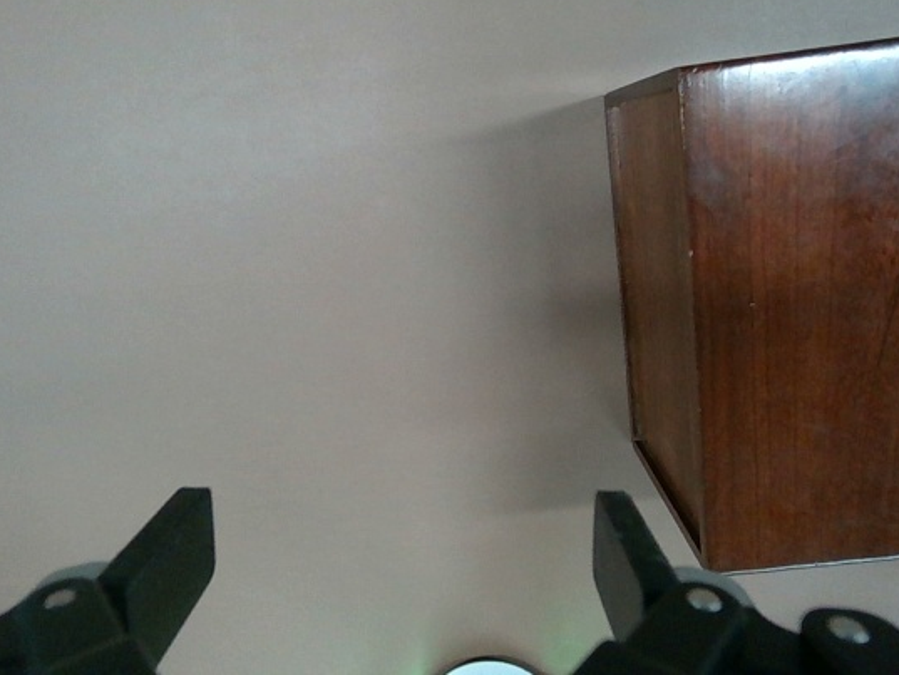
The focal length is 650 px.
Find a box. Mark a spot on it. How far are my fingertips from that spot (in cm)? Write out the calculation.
Where the fingertips would meet: at (403, 525), depth: about 16.4 cm
Box: at (807, 307), depth: about 40.9 cm
Ahead = object depth - fingertip depth = 40.9 - 16.4 = 24.5 cm
Right of the fingertips: about 24.1 cm
Down from the fingertips: about -4.5 cm
Distance = sqrt(ahead^2 + right^2 + down^2) = sqrt(24.5^2 + 24.1^2 + (-4.5)^2) = 34.7 cm
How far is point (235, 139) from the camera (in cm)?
60.6
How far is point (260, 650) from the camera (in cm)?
71.3
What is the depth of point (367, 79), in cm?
59.2
